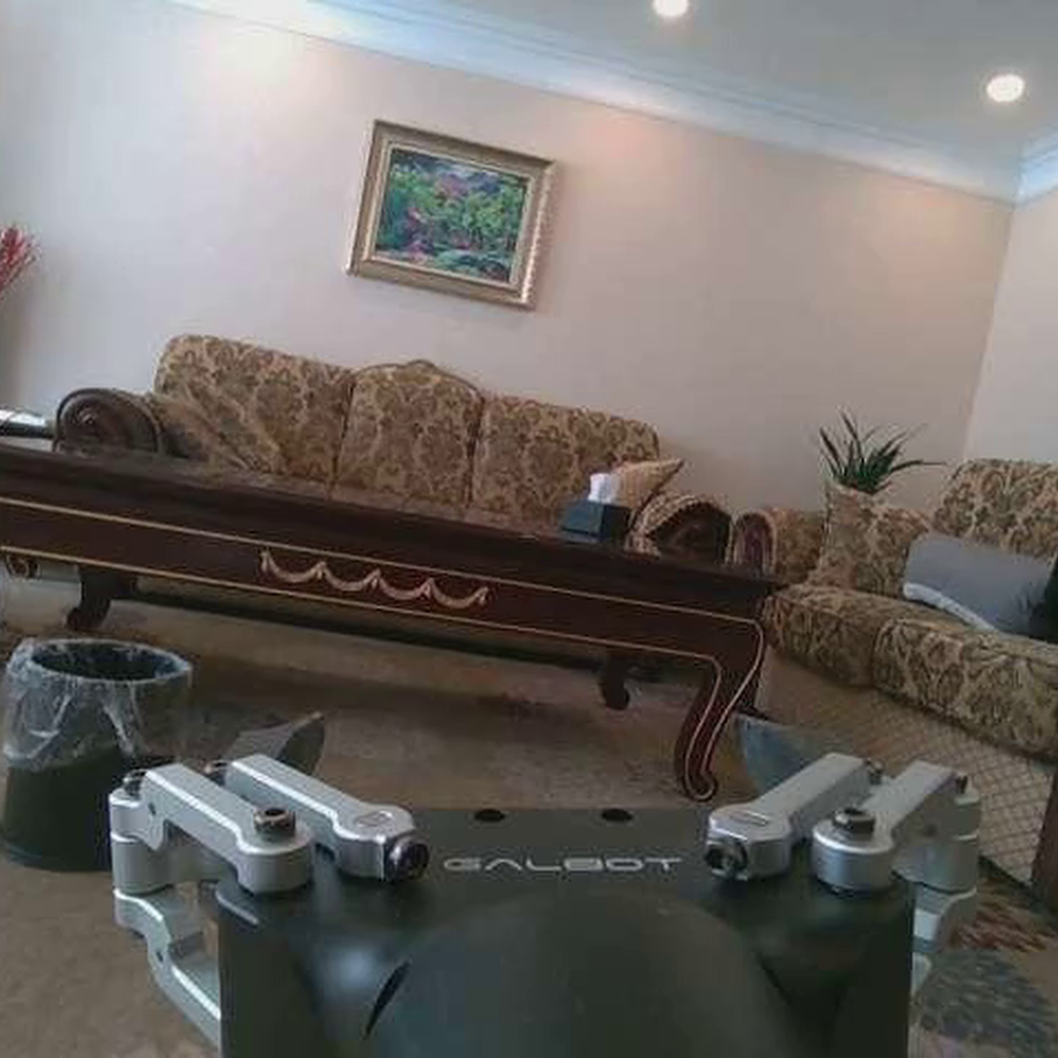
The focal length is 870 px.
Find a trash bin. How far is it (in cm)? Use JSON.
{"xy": [91, 706], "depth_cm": 110.9}
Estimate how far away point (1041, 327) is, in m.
3.743
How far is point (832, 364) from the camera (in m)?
3.965
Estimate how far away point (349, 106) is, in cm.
361.6
